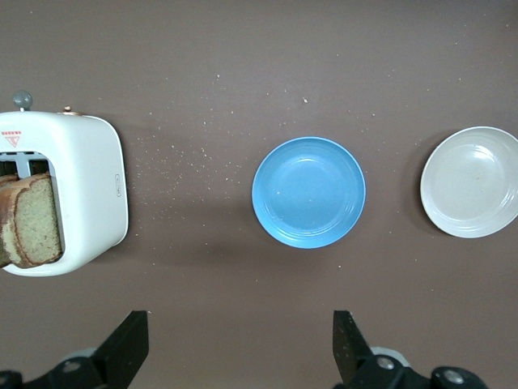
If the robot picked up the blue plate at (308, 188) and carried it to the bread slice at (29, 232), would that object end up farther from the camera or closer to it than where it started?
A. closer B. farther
A
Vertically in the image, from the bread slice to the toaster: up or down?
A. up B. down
A
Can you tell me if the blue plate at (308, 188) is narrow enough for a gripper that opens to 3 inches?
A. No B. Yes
A
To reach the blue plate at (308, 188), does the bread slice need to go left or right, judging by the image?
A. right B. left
A
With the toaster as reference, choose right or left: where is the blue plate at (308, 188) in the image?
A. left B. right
B
